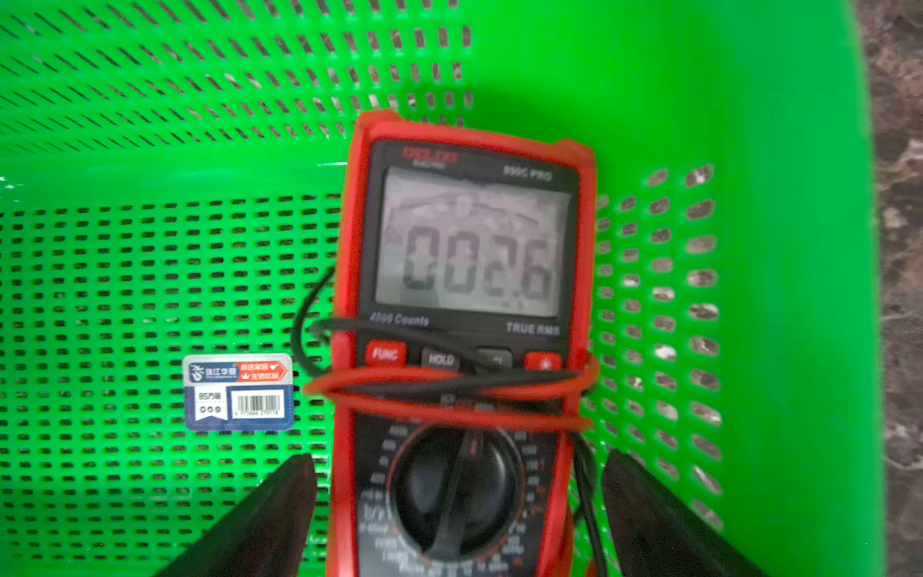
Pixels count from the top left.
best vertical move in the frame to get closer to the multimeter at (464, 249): up
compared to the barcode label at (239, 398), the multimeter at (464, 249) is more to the right in this shot.
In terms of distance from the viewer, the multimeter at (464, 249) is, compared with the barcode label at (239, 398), closer.
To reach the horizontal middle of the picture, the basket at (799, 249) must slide left.
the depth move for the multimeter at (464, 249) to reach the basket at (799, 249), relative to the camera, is closer
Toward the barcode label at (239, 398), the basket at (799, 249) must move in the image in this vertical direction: down.
